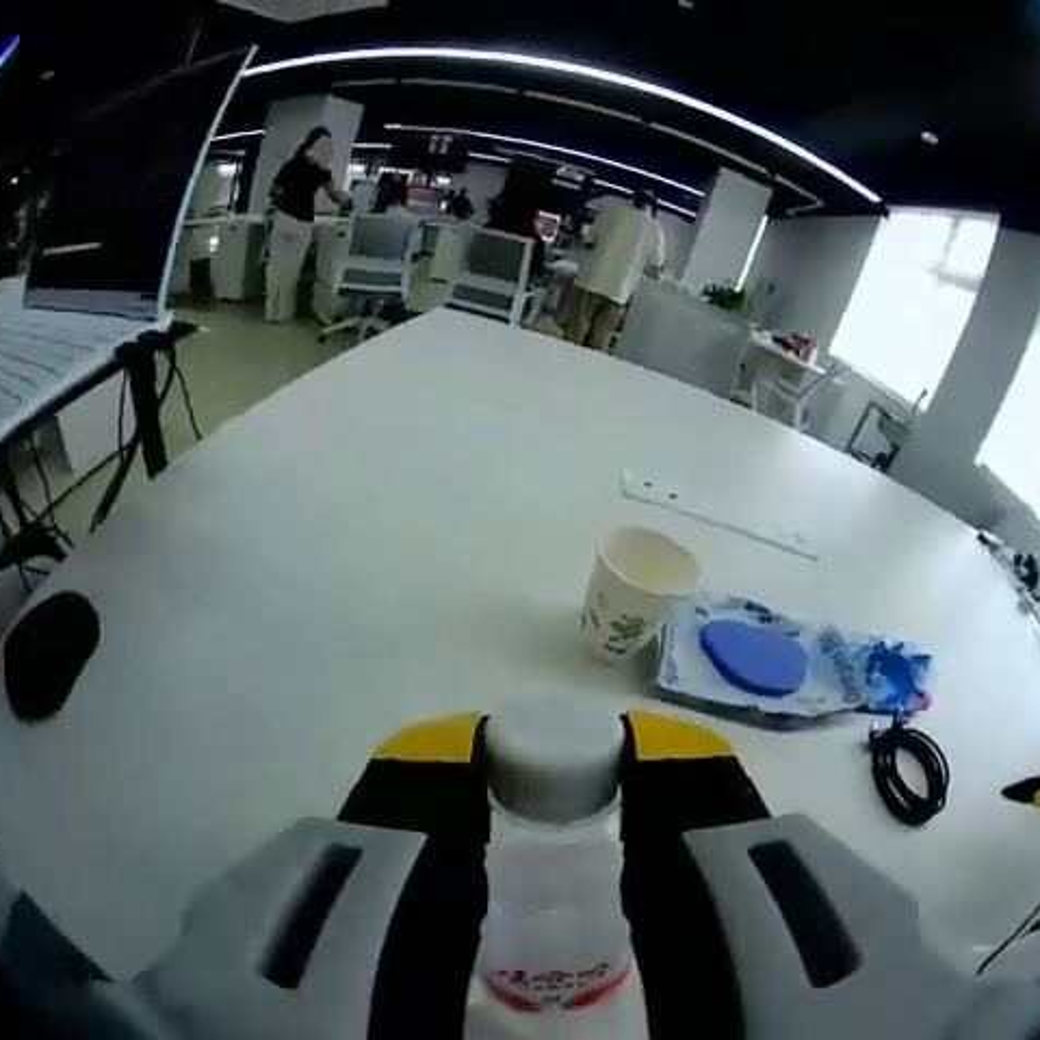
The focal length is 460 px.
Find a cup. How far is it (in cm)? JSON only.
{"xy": [618, 596], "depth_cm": 27.5}
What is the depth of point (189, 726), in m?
0.18
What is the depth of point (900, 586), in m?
0.55
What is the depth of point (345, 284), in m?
2.38
